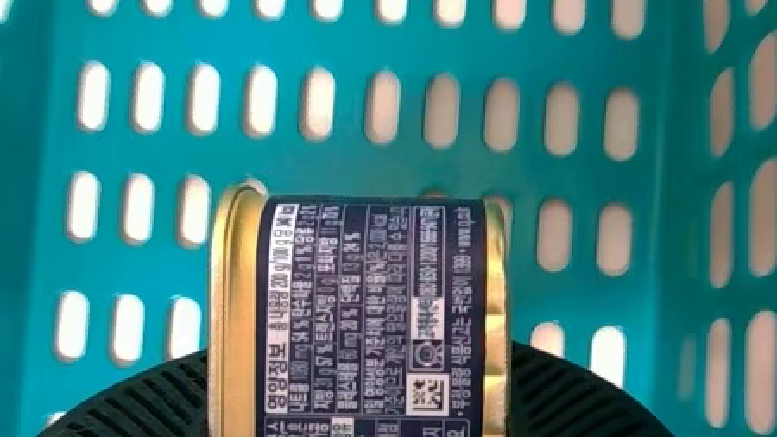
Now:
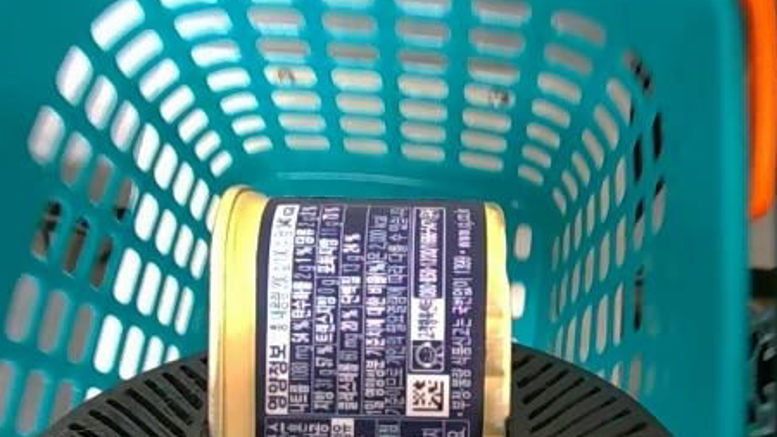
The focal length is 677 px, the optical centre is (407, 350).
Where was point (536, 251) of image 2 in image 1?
[661, 18]
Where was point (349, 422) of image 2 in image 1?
moved
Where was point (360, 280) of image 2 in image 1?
moved
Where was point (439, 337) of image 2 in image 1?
moved
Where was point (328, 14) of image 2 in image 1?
out of view
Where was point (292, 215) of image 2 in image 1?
moved
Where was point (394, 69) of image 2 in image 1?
out of view
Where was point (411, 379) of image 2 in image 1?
moved
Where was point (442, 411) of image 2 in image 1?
moved
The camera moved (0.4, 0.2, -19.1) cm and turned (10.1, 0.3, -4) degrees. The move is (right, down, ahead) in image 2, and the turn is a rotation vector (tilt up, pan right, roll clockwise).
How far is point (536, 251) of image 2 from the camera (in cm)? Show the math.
Match in image 1: (661, 18)
Lens distortion: small
Without the rotation = (661, 18) rotated by (-10.1, -0.3, 4) degrees = (658, 173)
Shift in x = 658 - 536 = 122 px
Pixels from centre = 658 - 407 = 251 px
Depth = (focal length * move right - pixels from centre * move ahead) / shift = (677 * 0.4 - 251 * (-19.1)) / 122 = (270.8 - (-4794.1)) / 122 = 5064.9 / 122 = 41.5 cm
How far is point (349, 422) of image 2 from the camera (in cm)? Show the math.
Match in image 1: it moved, so can't triangulate
Depth: about 10.6 cm
